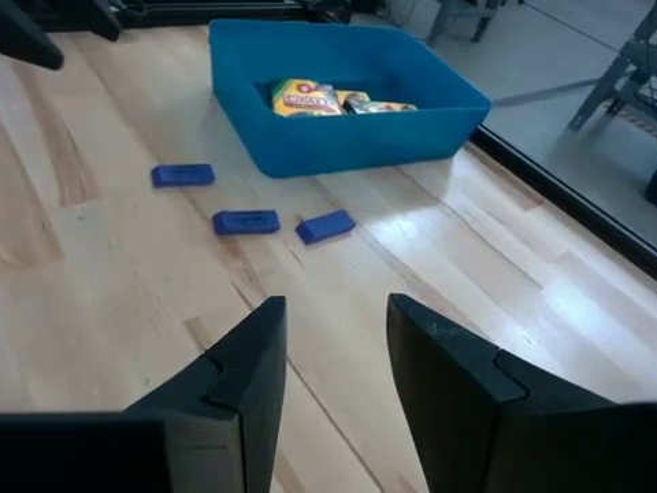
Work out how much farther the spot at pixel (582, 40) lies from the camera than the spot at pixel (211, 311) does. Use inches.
151.3
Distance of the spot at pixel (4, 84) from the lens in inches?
15.6
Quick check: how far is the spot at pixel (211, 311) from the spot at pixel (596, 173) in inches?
105.9
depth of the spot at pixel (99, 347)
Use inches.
9.9
